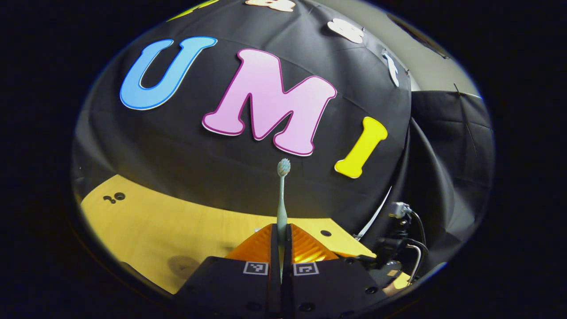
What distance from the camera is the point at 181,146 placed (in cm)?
33.7

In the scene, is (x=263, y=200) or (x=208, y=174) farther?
(x=263, y=200)

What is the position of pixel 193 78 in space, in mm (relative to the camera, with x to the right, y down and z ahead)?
(-251, -267, 265)

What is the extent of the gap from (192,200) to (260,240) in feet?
1.578

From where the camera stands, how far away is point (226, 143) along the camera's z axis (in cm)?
38.3

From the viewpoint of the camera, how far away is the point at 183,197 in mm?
427

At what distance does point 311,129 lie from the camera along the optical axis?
45.0 cm

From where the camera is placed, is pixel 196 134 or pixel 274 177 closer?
pixel 196 134

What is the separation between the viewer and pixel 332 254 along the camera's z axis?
0.077 m

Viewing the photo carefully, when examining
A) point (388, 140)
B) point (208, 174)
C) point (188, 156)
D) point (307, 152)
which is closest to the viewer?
point (188, 156)

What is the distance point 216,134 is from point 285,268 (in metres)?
0.388

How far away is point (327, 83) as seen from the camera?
40.4 centimetres

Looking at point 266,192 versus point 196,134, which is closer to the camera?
point 196,134

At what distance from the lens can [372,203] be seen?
71.1cm

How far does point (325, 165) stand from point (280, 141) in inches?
8.36

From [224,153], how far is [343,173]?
1.537 feet

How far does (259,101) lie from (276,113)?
67mm

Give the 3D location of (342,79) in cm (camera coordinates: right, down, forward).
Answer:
(21.8, -35.6, 41.1)

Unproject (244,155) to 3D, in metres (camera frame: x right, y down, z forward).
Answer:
(-0.118, -0.026, 0.417)

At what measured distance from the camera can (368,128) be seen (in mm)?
509

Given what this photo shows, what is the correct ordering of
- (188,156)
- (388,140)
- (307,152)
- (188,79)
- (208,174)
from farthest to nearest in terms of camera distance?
(388,140) > (307,152) > (208,174) > (188,156) > (188,79)

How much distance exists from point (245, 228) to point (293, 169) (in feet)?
0.985

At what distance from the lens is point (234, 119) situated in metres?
0.359
